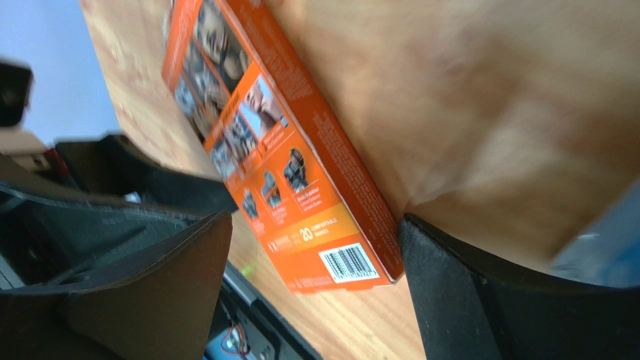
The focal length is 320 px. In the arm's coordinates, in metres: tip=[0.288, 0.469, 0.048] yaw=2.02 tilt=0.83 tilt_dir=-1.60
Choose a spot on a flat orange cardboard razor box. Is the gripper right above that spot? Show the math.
Flat orange cardboard razor box: pixel (286, 172)
Going straight down, the gripper lands at: (319, 213)
Offset right in the image ≈ -0.021 m
Offset up in the image ≈ 0.014 m
Image right, in the arm's axes = (cos(yaw), sin(yaw)) = (cos(2.02), sin(2.02)) = (-0.434, 0.901)
Image up, in the arm's axes = (-sin(yaw), cos(yaw)) = (-0.901, -0.434)
Move = offset right × image right + offset up × image up = -0.021 × (-0.434, 0.901) + 0.014 × (-0.901, -0.434) = (-0.003, -0.025) m
Target = tip + move = (0.288, 0.469) + (-0.003, -0.025) = (0.285, 0.444) m
Length of the move = √((-0.003)² + (-0.025)²) = 0.025 m
Lined up (within 0.02 m)? 0.025 ≥ 0.02, so no
